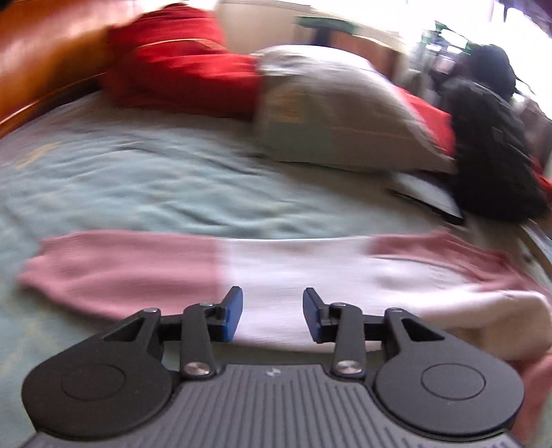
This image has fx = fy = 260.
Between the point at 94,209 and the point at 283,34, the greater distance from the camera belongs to the point at 283,34.
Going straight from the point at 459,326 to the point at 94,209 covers 0.450 meters.
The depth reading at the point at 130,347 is 0.063 meters.
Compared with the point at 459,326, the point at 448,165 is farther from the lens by 0.268 meters.
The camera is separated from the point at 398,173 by 0.533 meters.
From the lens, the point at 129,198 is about 0.305 meters away.
